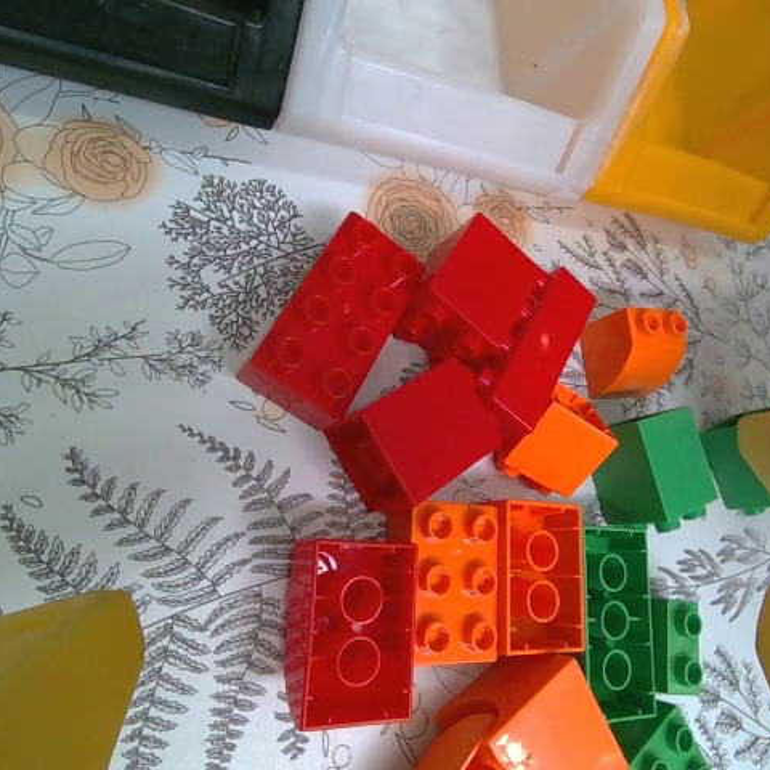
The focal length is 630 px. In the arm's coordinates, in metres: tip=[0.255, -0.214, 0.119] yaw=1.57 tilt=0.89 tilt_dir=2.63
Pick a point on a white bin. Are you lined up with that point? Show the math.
White bin: at (551, 92)
Where the gripper would land if it went straight down: (260, 598)
Gap right in the picture ≈ 0.092 m
Gap up in the picture ≈ 0.189 m
Picture right, in the arm's axes = (cos(yaw), sin(yaw)) = (cos(1.57), sin(1.57)) = (0.001, 1.000)
Picture up, in the arm's axes = (-sin(yaw), cos(yaw)) = (-1.000, 0.001)
Move = gap right · picture right + gap up · picture up = 0.092 · (0.001, 1.000) + 0.189 · (-1.000, 0.001) = (-0.189, 0.092) m
Target = tip + move = (0.255, -0.214) + (-0.189, 0.092) = (0.066, -0.122) m
Distance to move = √((-0.189)² + 0.092²) = 0.210 m
Lined up (within 0.02 m)? 0.210 ≥ 0.02, so no
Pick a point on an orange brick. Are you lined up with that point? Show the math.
Orange brick: at (454, 536)
Where the gripper would land if it went straight down: (260, 598)
Gap right in the picture ≈ 0.054 m
Gap up in the picture ≈ 0.017 m
Picture right, in the arm's axes = (cos(yaw), sin(yaw)) = (cos(1.57), sin(1.57)) = (0.001, 1.000)
Picture up, in the arm's axes = (-sin(yaw), cos(yaw)) = (-1.000, 0.001)
Move = gap right · picture right + gap up · picture up = 0.054 · (0.001, 1.000) + 0.017 · (-1.000, 0.001) = (-0.017, 0.054) m
Target = tip + move = (0.255, -0.214) + (-0.017, 0.054) = (0.238, -0.160) m
Distance to move = √((-0.017)² + 0.054²) = 0.057 m
Lined up (within 0.02 m)? 0.057 ≥ 0.02, so no
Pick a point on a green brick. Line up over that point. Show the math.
Green brick: at (653, 480)
Where the gripper would land if it went straight down: (260, 598)
Gap right in the picture ≈ 0.133 m
Gap up in the picture ≈ 0.038 m
Picture right, in the arm's axes = (cos(yaw), sin(yaw)) = (cos(1.57), sin(1.57)) = (0.001, 1.000)
Picture up, in the arm's axes = (-sin(yaw), cos(yaw)) = (-1.000, 0.001)
Move = gap right · picture right + gap up · picture up = 0.133 · (0.001, 1.000) + 0.038 · (-1.000, 0.001) = (-0.038, 0.133) m
Target = tip + move = (0.255, -0.214) + (-0.038, 0.133) = (0.217, -0.081) m
Distance to move = √((-0.038)² + 0.133²) = 0.138 m
Lined up before moving (within 0.02 m)? 0.138 ≥ 0.02, so no
